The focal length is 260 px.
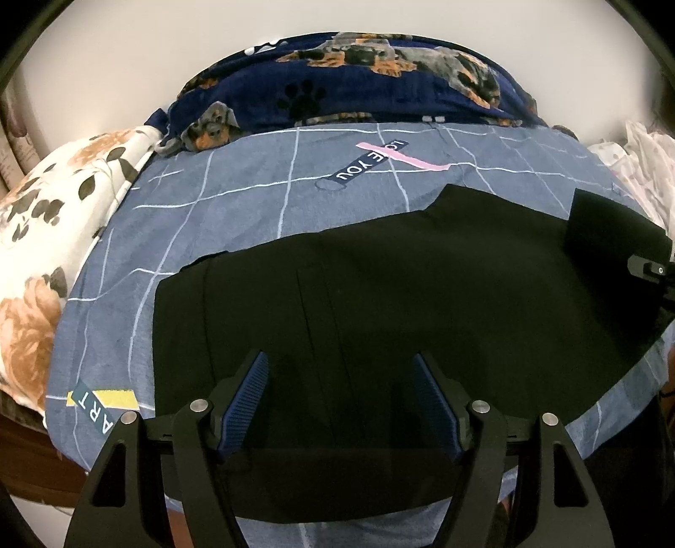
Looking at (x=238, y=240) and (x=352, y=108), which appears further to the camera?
(x=352, y=108)

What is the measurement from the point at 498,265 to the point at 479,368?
8.6cm

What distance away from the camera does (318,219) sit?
0.243 metres

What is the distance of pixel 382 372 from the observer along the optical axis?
0.140 metres

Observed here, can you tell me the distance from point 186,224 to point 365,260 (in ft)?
0.706

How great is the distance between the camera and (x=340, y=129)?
13.76 inches

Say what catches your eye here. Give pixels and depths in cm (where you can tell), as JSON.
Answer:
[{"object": "floral pillow", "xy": [50, 235]}, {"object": "navy dog-print blanket", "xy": [359, 80], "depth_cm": 31.7}, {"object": "blue checked bed sheet", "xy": [252, 197], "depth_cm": 27.3}]

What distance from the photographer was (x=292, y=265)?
0.170m

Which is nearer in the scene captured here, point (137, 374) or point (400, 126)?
point (137, 374)

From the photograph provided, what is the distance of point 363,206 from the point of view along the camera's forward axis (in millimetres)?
250

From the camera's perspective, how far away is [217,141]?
359mm

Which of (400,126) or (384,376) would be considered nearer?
(384,376)

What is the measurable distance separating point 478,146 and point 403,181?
0.643 feet

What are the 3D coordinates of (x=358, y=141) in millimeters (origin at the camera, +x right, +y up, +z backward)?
(28, 207, -331)

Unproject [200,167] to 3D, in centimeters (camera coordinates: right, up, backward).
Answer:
(-20.2, 17.3, -31.3)

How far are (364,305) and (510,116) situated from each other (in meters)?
0.574

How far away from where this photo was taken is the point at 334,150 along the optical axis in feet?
1.050

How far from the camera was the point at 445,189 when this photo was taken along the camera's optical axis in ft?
0.768
